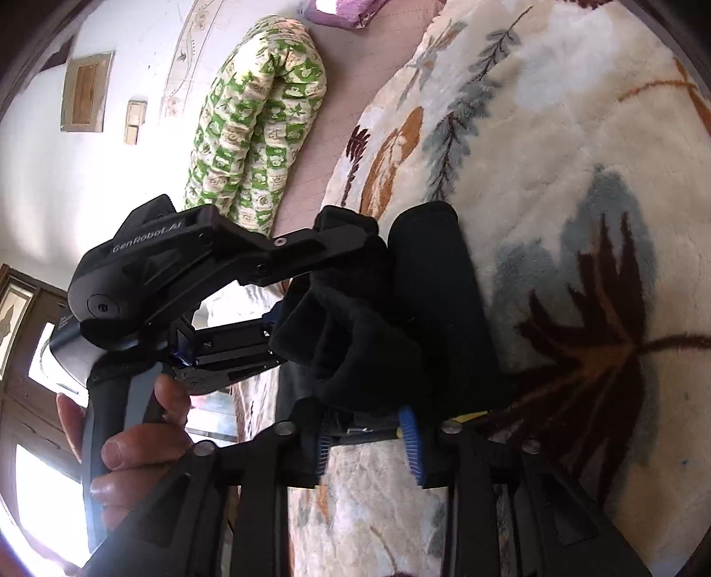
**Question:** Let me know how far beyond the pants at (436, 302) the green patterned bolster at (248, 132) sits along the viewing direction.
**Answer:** Approx. 22.4 cm

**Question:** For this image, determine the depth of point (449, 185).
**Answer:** Approx. 16.4 cm

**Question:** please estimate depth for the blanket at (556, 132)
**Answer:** Approx. 8.4 cm

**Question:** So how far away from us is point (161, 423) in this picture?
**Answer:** Approx. 10.2 cm

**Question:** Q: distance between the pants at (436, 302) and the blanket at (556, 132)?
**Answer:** Approx. 10.3 cm

